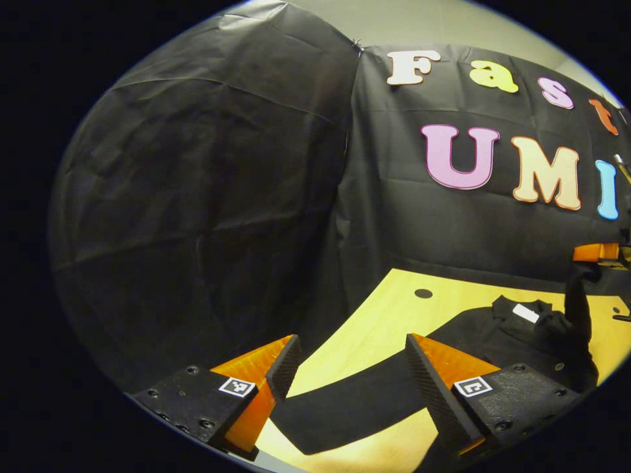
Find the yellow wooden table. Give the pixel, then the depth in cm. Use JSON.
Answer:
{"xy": [388, 309], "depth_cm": 41.5}

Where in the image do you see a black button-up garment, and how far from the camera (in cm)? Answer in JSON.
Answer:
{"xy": [513, 332], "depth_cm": 23.1}

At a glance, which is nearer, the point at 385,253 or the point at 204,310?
the point at 204,310

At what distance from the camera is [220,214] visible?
0.409 metres

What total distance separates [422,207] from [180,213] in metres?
0.770

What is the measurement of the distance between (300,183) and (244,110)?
30.7 centimetres

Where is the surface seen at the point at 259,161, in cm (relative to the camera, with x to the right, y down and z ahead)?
(-14.3, -20.5, 47.3)

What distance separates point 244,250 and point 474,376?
0.487 metres

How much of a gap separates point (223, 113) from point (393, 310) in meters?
0.619

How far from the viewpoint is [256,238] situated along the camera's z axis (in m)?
0.505

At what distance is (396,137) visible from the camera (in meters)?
0.722

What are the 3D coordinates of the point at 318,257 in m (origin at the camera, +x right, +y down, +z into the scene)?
(0.010, 0.086, 0.761)

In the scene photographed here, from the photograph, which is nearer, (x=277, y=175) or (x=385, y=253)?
(x=277, y=175)

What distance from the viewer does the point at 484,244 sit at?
0.584 metres

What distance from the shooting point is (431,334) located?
31.0 cm

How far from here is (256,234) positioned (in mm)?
504

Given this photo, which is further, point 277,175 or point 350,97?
point 350,97

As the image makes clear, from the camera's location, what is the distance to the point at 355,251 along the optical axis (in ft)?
2.923

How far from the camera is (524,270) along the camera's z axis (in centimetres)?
48.2
